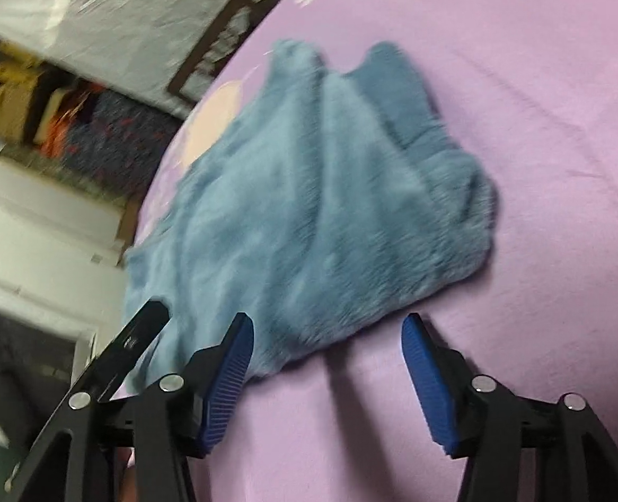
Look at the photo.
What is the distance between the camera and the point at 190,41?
84.8 centimeters
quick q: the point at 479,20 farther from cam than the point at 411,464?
yes
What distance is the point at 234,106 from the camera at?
42.1 centimeters
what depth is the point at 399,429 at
10.0 centimeters
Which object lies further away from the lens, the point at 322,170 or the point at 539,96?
the point at 322,170
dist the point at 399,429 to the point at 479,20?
20.3 centimeters
